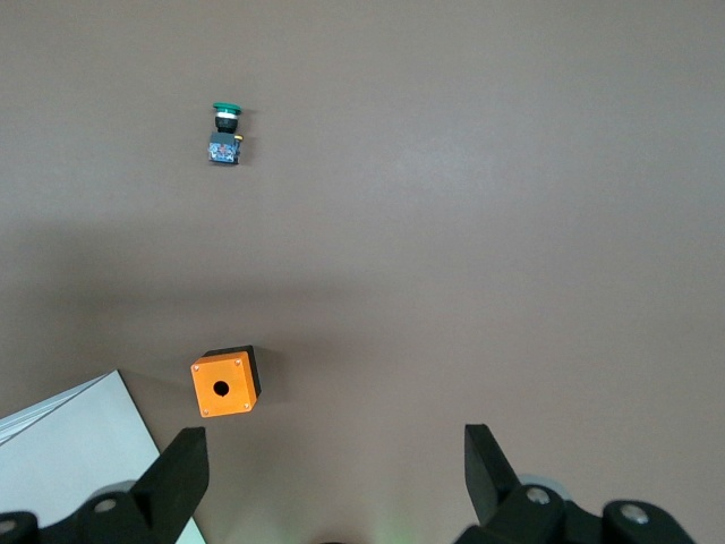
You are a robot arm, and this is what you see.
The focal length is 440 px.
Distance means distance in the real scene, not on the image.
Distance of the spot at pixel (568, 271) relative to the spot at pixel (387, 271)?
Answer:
roughly 26.7 centimetres
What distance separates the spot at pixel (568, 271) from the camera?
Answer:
roughly 64.6 centimetres
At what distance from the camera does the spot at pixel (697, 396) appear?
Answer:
roughly 67.3 centimetres
